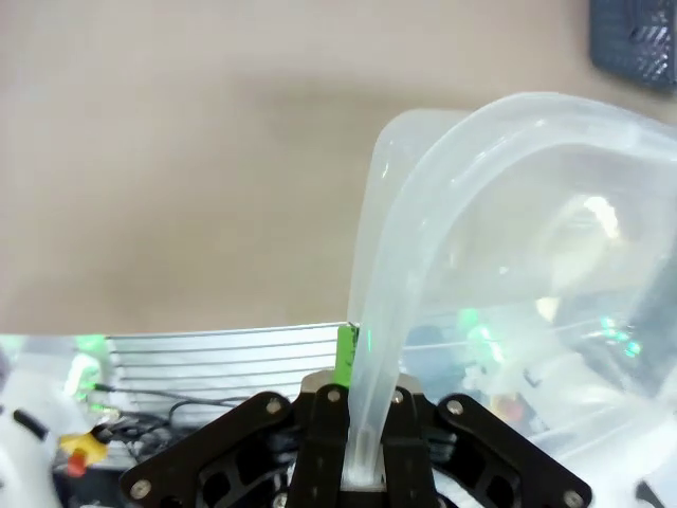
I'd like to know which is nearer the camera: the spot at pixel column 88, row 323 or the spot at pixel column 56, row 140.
The spot at pixel column 56, row 140
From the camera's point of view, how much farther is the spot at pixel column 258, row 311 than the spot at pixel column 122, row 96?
12.5 cm
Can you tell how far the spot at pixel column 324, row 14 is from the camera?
26.9 cm
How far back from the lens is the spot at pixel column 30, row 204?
28.2 cm
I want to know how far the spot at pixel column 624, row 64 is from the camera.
28.0 cm
